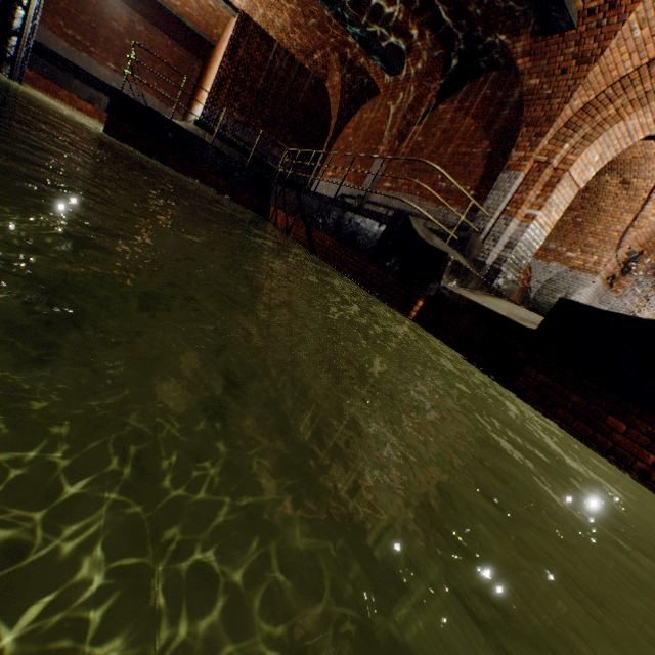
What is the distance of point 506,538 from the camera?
131 inches

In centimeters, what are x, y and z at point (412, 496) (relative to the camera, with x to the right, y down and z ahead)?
(116, 230, 445)

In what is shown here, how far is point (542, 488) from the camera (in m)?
3.20

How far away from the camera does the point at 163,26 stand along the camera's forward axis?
17094 millimetres

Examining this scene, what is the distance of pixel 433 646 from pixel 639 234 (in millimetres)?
11125

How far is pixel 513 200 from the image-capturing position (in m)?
6.68

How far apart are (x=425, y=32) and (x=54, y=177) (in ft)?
59.3

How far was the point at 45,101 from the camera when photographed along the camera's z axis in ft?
50.7

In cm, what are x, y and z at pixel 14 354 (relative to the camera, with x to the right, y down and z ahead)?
(-587, 51, 614)

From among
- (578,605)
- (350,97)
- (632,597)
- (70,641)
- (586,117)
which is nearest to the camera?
(632,597)

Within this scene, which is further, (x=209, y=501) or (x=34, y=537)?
(x=209, y=501)

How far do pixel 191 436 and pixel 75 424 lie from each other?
1798 mm

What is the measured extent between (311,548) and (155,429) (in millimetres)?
3434

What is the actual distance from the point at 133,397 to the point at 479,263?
745cm

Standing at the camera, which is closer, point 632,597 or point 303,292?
point 632,597

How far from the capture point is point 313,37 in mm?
10961

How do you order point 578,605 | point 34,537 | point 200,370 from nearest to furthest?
point 578,605
point 34,537
point 200,370

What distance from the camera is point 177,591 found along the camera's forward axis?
3.84 m

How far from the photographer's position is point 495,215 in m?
6.85

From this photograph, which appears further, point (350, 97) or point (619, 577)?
point (350, 97)

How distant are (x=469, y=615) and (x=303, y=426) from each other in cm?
380

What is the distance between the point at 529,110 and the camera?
6.61 meters

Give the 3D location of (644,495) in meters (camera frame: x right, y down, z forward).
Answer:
(2.58, 1.37, 2.66)
